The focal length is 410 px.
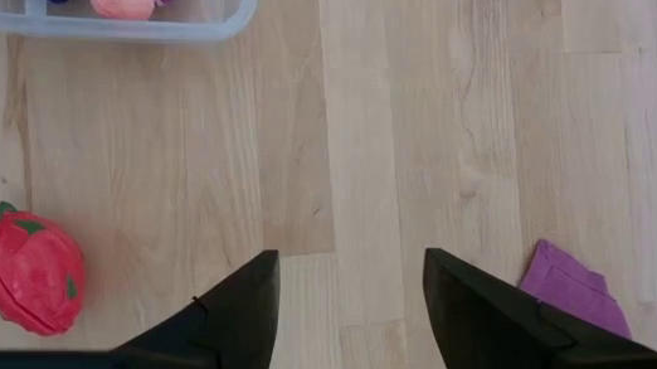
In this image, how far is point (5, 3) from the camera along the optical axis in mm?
242

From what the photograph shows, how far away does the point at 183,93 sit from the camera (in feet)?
0.855

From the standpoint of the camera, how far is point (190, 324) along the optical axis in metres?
0.064

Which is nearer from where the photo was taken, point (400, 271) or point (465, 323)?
point (465, 323)

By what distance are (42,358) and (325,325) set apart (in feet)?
0.827

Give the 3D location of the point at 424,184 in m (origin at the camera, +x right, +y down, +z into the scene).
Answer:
(0.067, 0.000, 0.290)

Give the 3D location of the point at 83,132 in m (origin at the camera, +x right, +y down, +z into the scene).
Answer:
(-0.153, -0.032, 0.247)

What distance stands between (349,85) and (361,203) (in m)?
0.082

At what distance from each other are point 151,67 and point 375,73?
0.149 metres

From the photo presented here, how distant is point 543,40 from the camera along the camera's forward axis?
1.028ft

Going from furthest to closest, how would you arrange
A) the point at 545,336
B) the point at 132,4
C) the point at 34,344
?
the point at 34,344
the point at 132,4
the point at 545,336

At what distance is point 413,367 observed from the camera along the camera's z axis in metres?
0.281

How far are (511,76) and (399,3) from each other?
9.9 centimetres

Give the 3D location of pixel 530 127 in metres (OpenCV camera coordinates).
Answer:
(0.149, -0.042, 0.308)

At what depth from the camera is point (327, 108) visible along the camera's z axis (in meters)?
0.279

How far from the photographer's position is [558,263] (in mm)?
304

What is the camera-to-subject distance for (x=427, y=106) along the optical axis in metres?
0.293

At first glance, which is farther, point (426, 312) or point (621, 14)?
point (621, 14)

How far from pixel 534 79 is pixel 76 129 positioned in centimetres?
32.0

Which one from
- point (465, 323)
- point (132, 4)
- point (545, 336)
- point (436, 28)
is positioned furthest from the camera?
point (436, 28)

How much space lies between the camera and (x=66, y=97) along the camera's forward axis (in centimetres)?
24.6

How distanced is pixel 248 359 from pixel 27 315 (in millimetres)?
194
